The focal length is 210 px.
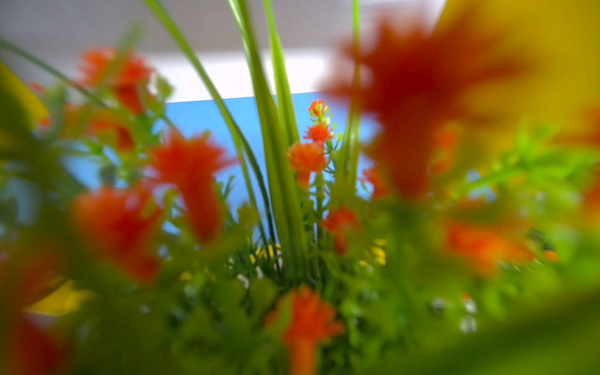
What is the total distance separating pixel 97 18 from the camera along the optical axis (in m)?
0.337

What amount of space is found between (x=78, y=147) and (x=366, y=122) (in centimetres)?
10.1

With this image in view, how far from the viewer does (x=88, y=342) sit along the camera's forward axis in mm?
54

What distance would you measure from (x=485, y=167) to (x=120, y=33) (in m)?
0.522

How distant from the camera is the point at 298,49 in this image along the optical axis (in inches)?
16.59

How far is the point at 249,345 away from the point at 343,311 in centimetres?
3.3

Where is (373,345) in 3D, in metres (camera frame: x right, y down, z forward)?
(0.021, 0.043, 0.060)

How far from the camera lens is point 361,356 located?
6.1 centimetres

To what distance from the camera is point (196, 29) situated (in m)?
0.372

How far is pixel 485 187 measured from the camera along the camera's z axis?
0.212ft

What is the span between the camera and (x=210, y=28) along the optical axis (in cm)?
37.5

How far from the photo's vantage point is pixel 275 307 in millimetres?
66

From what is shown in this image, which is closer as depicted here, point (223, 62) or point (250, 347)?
point (250, 347)

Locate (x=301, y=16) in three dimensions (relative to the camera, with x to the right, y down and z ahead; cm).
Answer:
(-0.1, -28.7, 38.1)

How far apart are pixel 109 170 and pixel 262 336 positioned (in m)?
0.069

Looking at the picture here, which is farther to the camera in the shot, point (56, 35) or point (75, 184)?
point (56, 35)

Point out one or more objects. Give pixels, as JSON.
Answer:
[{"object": "orange-blossomed plant", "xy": [308, 156]}]
